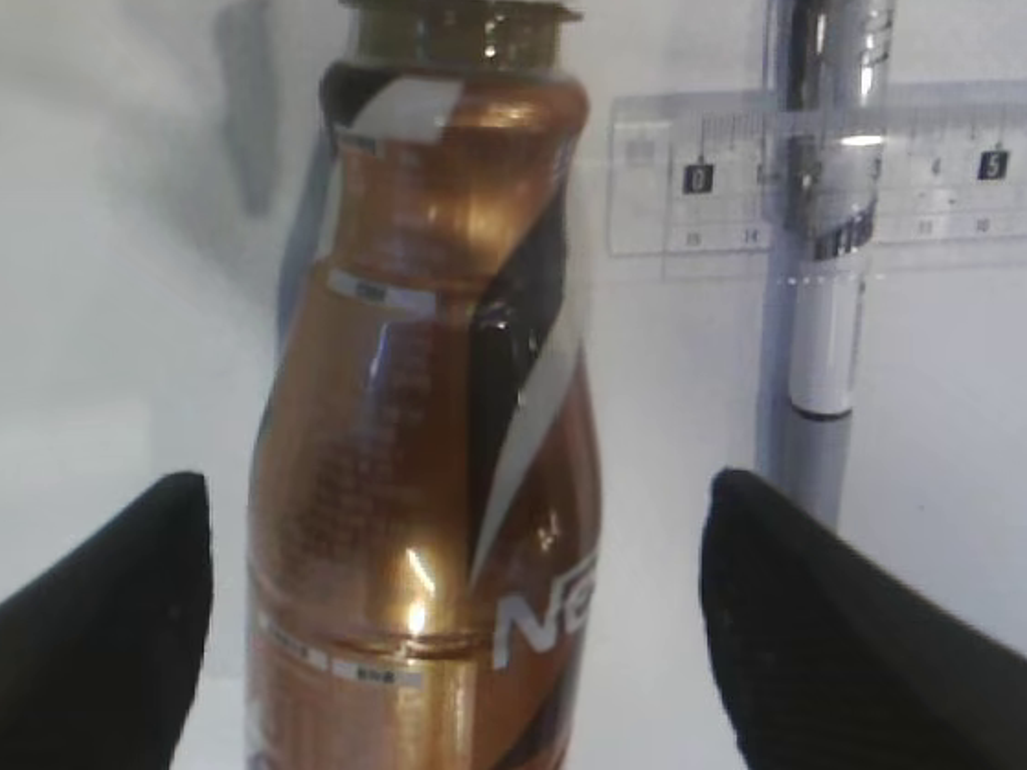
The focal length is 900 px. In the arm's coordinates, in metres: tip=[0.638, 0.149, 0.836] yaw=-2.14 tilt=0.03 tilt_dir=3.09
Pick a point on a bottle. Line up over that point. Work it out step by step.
Bottle: at (425, 530)
Spot straight below the gripper: (457, 520)
Gap right in the image ≈ -0.004 m
Gap up in the image ≈ -0.001 m
Image right, in the arm's axes = (cos(yaw), sin(yaw)) = (cos(-2.14), sin(-2.14)) = (-0.539, -0.842)
Image up, in the arm's axes = (-sin(yaw), cos(yaw)) = (0.842, -0.539)
Move = gap right · image right + gap up · image up = -0.004 · (-0.539, -0.842) + (-0.001) · (0.842, -0.539) = (0.001, 0.004) m
Goal = tip + move = (0.638, 0.149) + (0.001, 0.004) = (0.639, 0.153) m
Length of the move = √(0.001² + 0.004²) = 0.004 m
Lined up to begin with (within 0.02 m)? 0.004 < 0.02, so yes
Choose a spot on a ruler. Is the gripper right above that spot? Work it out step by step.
Ruler: at (702, 177)
Spot straight below the gripper: (457, 520)
Gap right in the image ≈ 0.044 m
Gap up in the image ≈ 0.034 m
Image right, in the arm's axes = (cos(yaw), sin(yaw)) = (cos(-2.14), sin(-2.14)) = (-0.539, -0.842)
Image up, in the arm's axes = (-sin(yaw), cos(yaw)) = (0.842, -0.539)
Move = gap right · image right + gap up · image up = 0.044 · (-0.539, -0.842) + 0.034 · (0.842, -0.539) = (0.005, -0.055) m
Goal = tip + move = (0.638, 0.149) + (0.005, -0.055) = (0.643, 0.094) m
Length of the move = √(0.005² + (-0.055)²) = 0.055 m
Lined up (within 0.02 m)? 0.055 ≥ 0.02, so no
